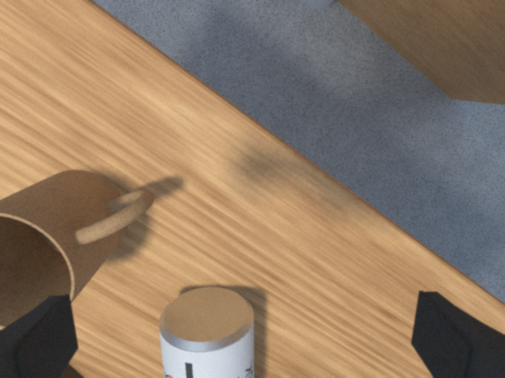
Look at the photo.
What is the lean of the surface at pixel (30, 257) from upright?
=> 0 deg.
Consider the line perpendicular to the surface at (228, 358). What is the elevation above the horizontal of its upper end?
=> 59 deg.
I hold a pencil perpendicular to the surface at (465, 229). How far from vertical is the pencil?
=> 0 deg.
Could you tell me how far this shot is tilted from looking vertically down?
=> 18 deg.
